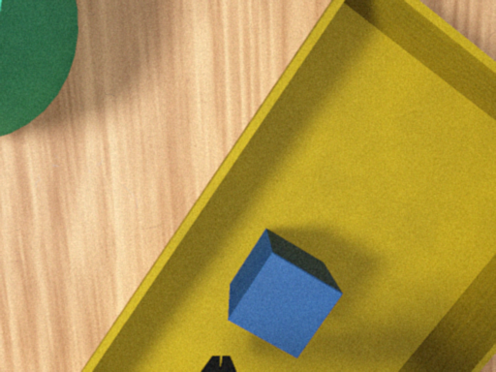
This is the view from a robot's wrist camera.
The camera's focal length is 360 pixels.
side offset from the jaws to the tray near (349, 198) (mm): 57 to the right
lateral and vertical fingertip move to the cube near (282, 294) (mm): 24 to the right and 40 up
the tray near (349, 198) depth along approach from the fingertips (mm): 17
